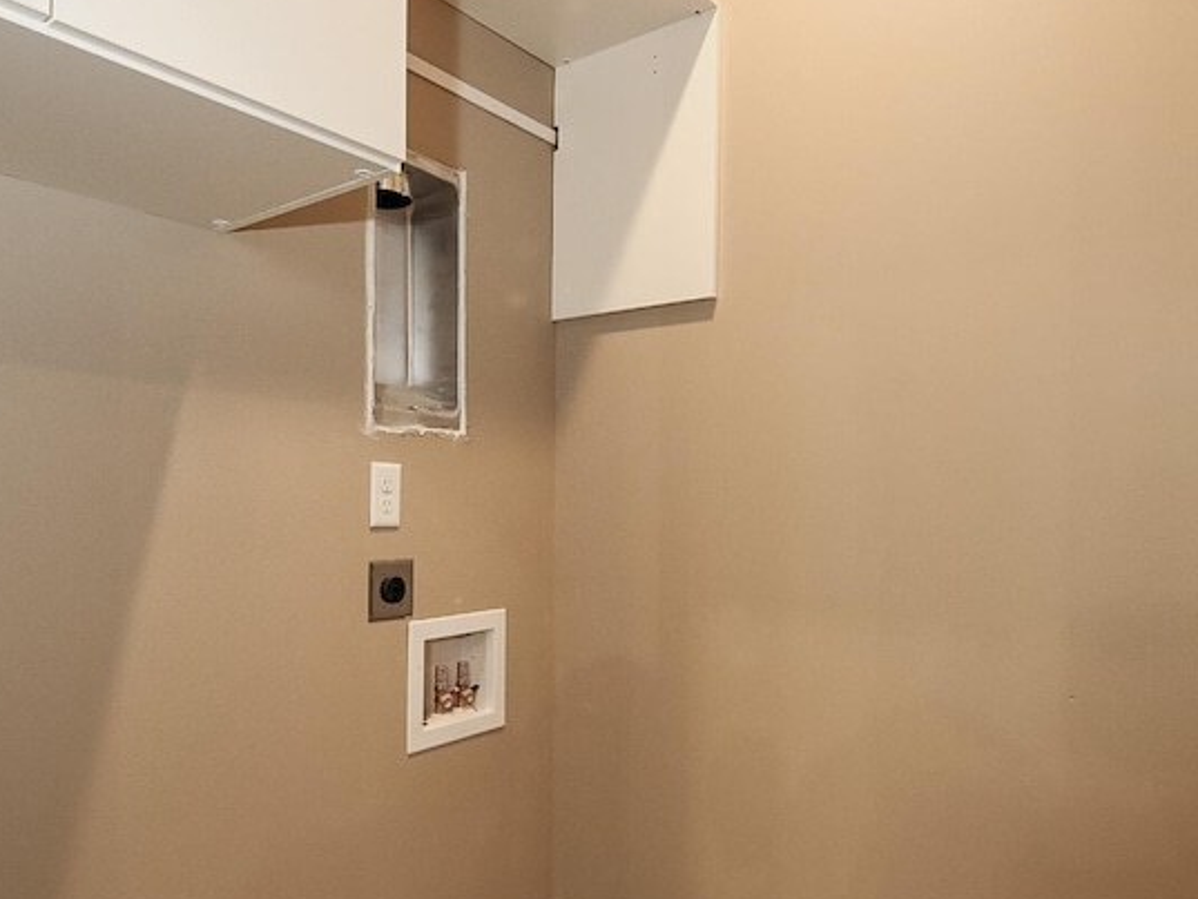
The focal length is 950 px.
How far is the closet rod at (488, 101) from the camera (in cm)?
213.5
